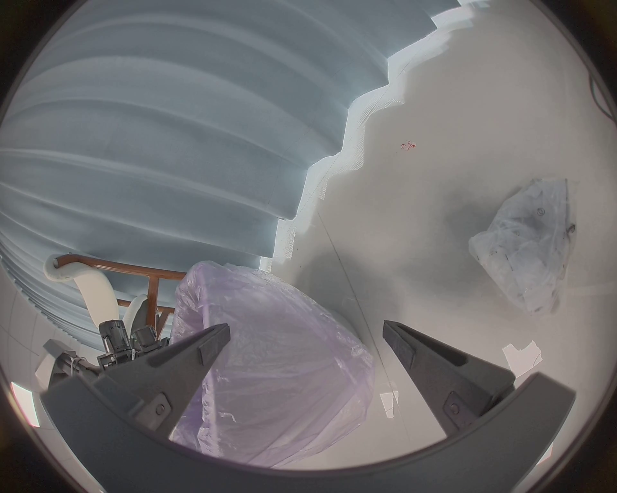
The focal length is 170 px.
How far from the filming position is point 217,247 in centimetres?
48.8

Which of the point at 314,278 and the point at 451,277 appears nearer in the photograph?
the point at 451,277

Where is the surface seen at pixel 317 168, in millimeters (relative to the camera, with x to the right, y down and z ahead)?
(28, -227, 454)

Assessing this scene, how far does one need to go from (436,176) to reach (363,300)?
222 millimetres

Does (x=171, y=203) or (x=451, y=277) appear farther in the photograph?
(x=171, y=203)

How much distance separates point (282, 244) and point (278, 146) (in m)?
0.311

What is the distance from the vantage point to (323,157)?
38.8 cm

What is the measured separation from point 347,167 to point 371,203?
0.129 metres

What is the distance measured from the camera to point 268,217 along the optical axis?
54.4 cm

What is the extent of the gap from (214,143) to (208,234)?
264 millimetres

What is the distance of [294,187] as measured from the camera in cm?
44.3

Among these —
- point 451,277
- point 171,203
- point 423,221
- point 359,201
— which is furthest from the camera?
point 171,203

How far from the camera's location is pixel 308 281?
40.7cm

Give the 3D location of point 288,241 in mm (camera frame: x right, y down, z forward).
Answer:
(-65, -18, 539)

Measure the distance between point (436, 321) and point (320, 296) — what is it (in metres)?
0.236

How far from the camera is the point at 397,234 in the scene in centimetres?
23.3

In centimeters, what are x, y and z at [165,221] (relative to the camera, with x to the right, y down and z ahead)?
(-41.0, -7.4, 38.1)

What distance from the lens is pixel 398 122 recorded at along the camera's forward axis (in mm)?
245

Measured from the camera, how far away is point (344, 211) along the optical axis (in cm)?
34.8

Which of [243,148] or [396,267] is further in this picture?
[243,148]

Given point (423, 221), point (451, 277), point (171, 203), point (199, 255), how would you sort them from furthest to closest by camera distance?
point (199, 255) > point (171, 203) > point (423, 221) > point (451, 277)

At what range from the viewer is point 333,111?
327 mm

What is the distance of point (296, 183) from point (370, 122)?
24.5 centimetres
